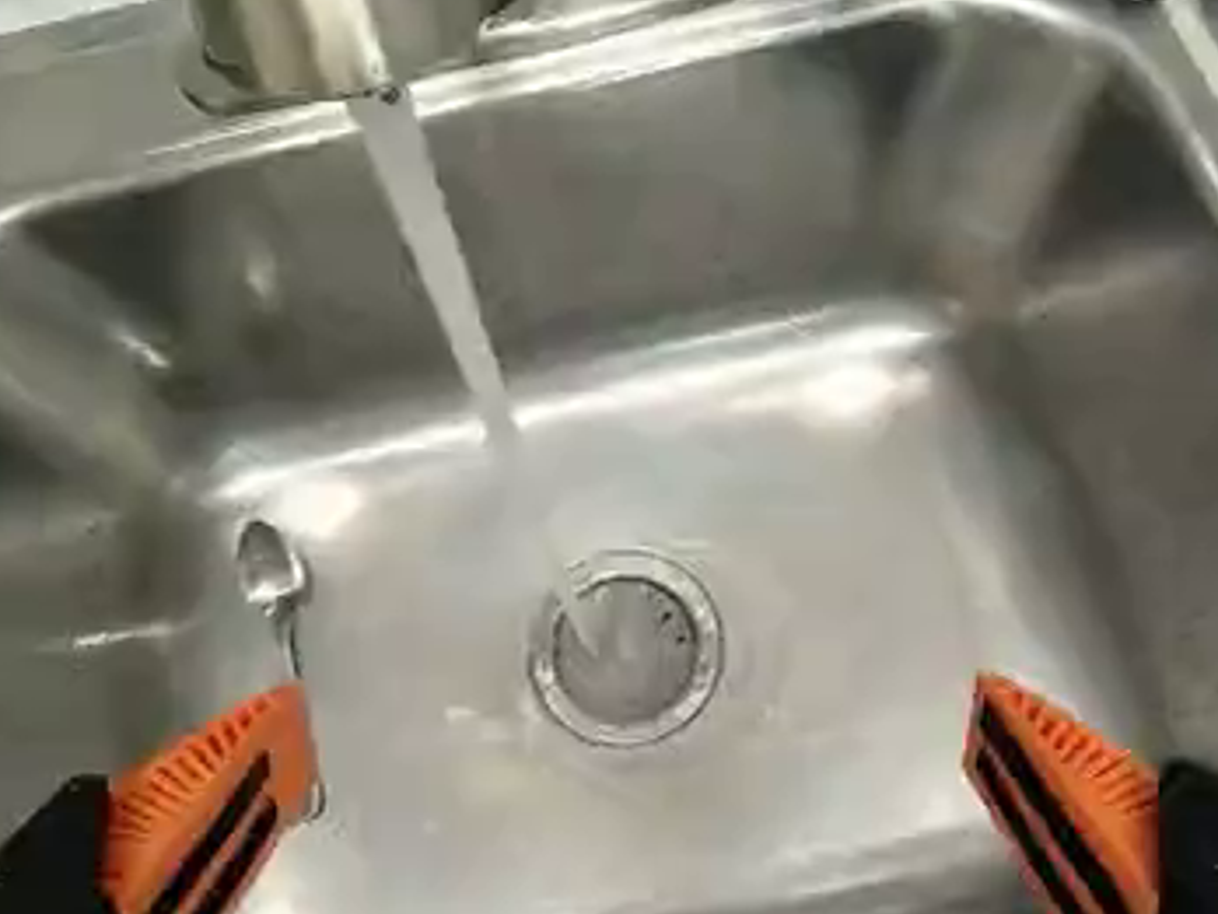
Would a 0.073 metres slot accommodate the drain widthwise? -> No
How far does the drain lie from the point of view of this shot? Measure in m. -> 0.485
